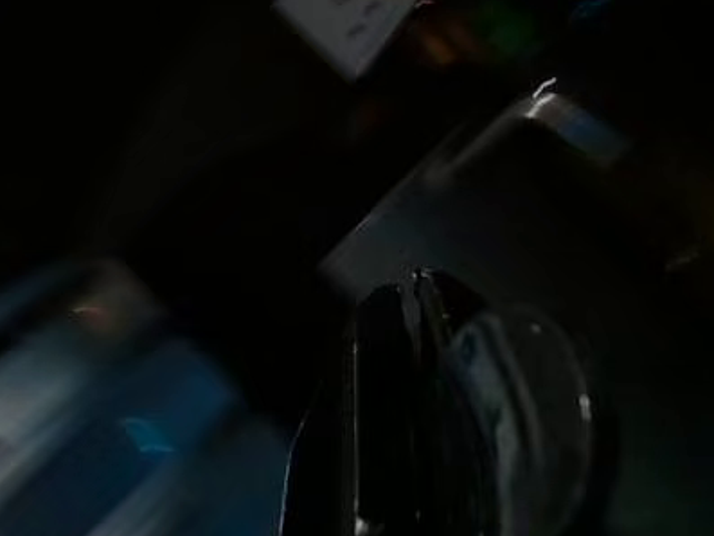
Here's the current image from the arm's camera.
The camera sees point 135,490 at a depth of 54.6 cm.
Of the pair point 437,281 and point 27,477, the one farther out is point 27,477.
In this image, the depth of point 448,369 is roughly 7.5 cm.
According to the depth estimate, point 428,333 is 8.1 cm from the camera.
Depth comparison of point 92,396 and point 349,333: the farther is point 92,396.
